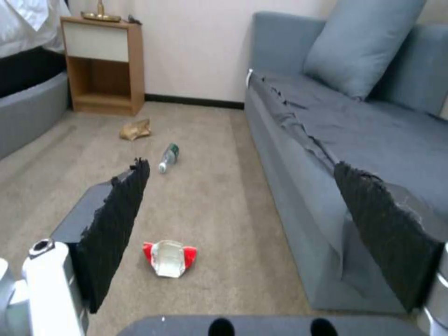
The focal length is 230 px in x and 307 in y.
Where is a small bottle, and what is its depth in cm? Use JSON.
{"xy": [171, 153], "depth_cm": 111.3}
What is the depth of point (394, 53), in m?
1.068
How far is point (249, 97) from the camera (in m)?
1.520
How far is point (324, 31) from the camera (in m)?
1.473
